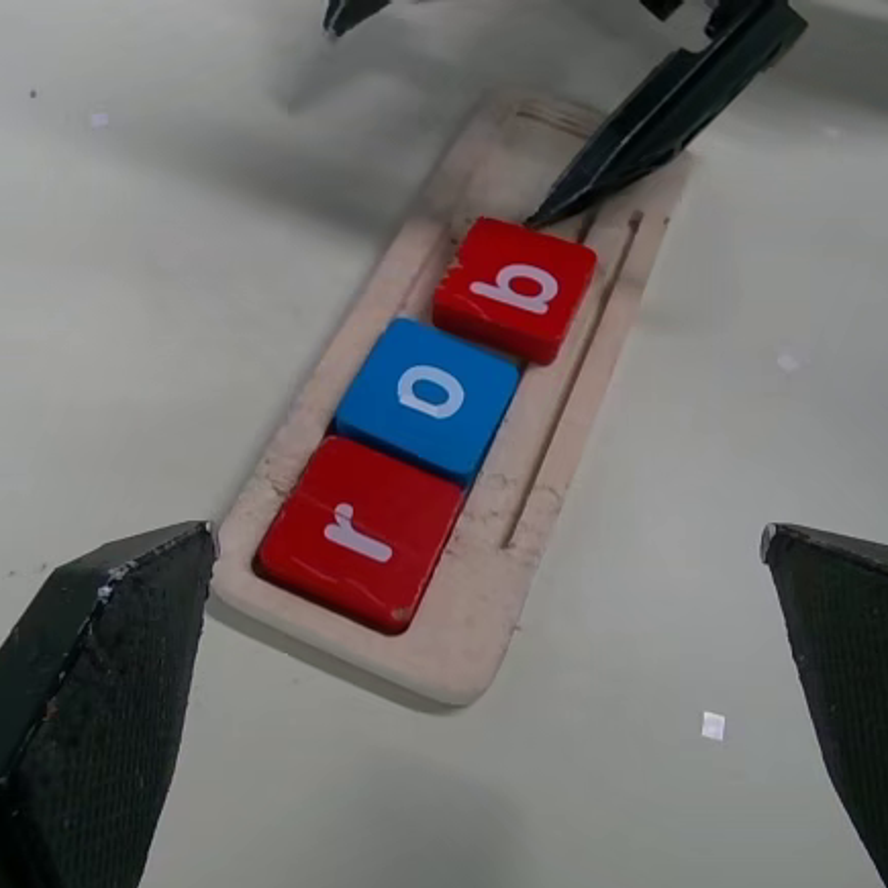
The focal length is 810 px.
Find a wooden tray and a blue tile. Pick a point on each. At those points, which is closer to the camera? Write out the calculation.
Wooden tray: at (521, 141), depth ~ 21.5 cm
Blue tile: at (429, 397), depth ~ 16.8 cm
Depths: 16.8 < 21.5
Answer: blue tile
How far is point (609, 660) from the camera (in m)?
0.154
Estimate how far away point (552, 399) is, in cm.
17.7
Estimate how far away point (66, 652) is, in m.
0.067
